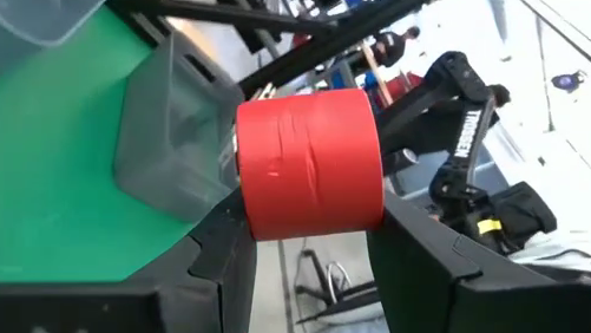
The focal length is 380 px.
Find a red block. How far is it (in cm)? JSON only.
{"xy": [309, 163], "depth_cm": 8.3}
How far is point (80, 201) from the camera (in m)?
0.321
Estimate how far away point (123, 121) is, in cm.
39.7
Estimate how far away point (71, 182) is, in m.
0.321
